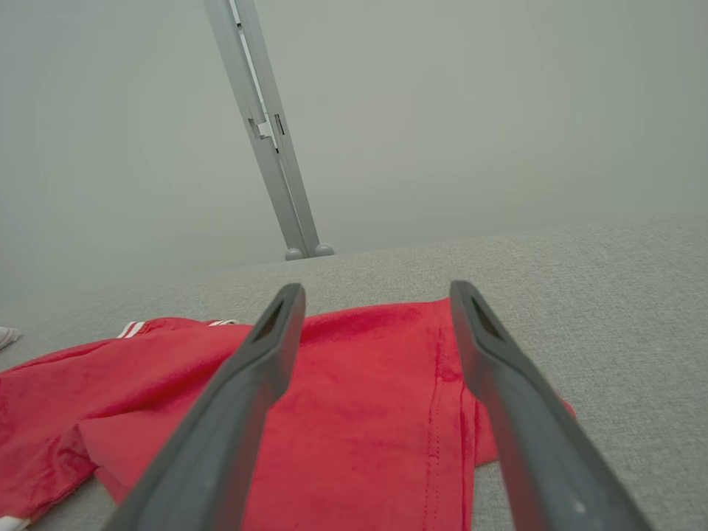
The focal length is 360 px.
please estimate depth for point (211,231)
approx. 770 millimetres
distance point (211,231) and point (62,384)
approx. 541 millimetres
how far behind point (352,331), depth-wise, is point (529,167)?
approx. 352 millimetres
What depth does the camera see point (62,384) at?
approx. 260 millimetres
